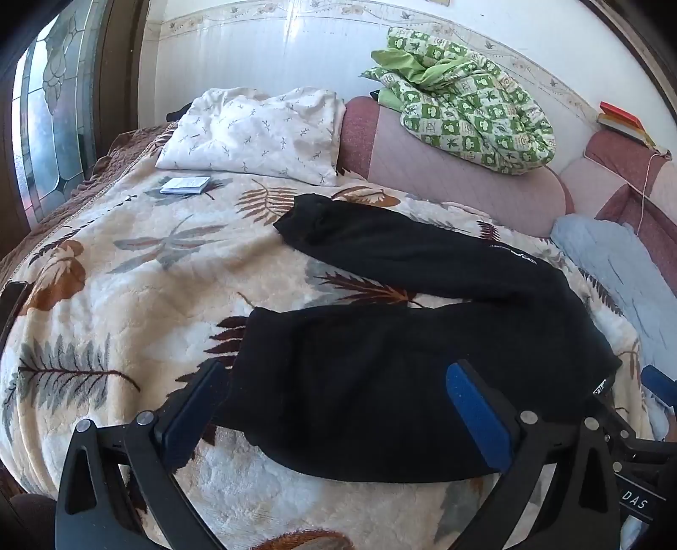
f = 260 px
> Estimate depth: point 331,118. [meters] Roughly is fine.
0.53
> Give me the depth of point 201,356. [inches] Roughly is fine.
7
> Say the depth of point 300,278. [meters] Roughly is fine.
0.27
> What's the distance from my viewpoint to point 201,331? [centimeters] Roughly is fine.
19
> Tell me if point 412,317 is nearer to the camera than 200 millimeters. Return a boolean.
False
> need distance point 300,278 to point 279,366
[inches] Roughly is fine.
5
